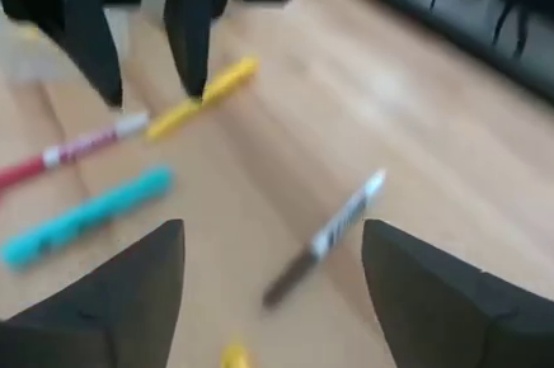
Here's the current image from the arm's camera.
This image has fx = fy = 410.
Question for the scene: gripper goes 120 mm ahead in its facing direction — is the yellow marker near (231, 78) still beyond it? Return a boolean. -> true
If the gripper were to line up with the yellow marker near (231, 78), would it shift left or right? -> left
